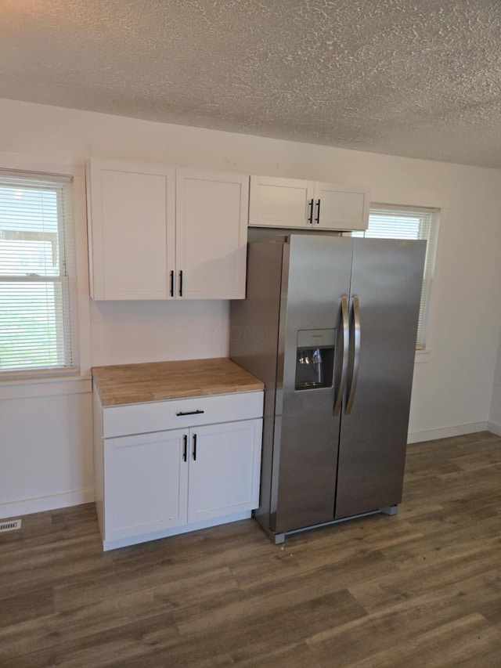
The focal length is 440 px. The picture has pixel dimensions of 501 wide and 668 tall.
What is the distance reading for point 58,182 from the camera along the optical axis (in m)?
2.61

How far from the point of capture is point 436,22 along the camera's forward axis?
1.51 m

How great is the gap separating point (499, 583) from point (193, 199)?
2752 millimetres

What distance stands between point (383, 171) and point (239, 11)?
2.31 m

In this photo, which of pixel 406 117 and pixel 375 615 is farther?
pixel 406 117

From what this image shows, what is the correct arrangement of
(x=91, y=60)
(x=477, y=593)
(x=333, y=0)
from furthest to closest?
1. (x=477, y=593)
2. (x=91, y=60)
3. (x=333, y=0)

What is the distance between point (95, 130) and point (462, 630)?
3.29m

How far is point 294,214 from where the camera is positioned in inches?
112

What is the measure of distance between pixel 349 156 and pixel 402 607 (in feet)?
9.71

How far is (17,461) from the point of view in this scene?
2.75 metres

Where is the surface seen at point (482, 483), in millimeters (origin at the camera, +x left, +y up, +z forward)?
(-1824, -1175, 3434)

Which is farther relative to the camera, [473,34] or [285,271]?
[285,271]

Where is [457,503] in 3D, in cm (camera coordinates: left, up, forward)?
(-149, -122, 315)

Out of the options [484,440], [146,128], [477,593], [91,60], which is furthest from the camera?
[484,440]

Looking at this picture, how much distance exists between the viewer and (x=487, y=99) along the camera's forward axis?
87.0 inches

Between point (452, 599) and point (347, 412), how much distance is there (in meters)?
1.07

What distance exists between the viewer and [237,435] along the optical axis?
263 cm

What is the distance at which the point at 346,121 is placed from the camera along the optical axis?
8.72 feet

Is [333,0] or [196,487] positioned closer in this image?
[333,0]

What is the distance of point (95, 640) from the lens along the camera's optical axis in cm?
192

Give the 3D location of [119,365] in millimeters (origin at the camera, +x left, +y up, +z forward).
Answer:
(863, -206, 2875)

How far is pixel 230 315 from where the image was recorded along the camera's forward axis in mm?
3127

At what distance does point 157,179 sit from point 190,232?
1.12 ft
